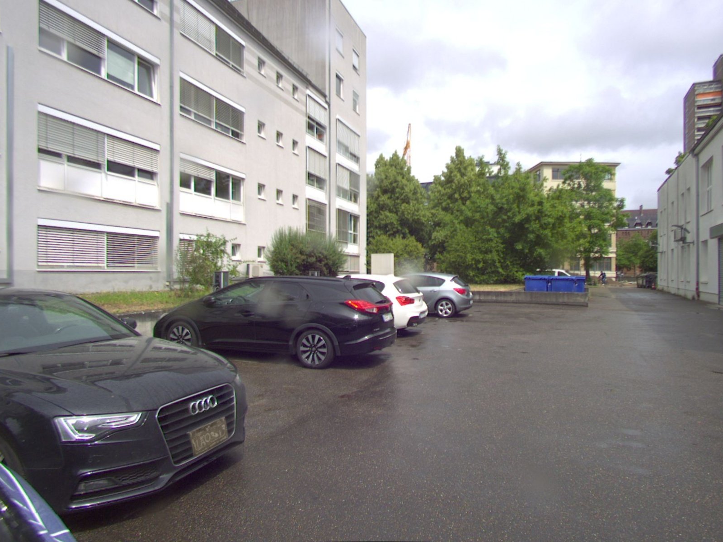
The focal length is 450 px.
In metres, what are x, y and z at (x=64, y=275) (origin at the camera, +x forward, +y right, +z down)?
(13.45, -8.59, 0.13)

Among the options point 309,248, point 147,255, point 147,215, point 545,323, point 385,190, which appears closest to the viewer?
point 545,323

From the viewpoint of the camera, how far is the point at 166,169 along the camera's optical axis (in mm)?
17051

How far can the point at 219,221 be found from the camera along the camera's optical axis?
1976 cm

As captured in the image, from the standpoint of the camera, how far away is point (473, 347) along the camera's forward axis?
9222 mm

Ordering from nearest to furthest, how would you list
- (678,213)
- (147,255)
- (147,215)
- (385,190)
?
(147,215) → (147,255) → (678,213) → (385,190)

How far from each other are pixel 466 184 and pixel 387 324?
127 feet

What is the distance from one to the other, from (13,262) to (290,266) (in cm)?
835

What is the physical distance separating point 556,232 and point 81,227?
2608 centimetres

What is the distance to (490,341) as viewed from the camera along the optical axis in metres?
10.0

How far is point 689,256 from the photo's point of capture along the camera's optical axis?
2779cm

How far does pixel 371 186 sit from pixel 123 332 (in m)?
42.2

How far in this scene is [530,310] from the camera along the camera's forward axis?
17988mm

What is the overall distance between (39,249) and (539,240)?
24.7 metres

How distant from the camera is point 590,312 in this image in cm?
1685

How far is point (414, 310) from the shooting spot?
1025 centimetres

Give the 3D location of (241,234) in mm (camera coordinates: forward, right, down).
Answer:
(21213, -5555, -1652)

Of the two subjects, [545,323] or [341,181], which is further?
[341,181]

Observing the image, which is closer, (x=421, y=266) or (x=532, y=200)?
(x=532, y=200)

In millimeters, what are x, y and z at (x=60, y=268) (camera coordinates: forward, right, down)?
(13515, -8740, -55)

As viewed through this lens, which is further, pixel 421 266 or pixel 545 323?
pixel 421 266

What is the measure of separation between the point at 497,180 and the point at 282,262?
17.6m

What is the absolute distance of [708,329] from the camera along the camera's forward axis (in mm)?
11425
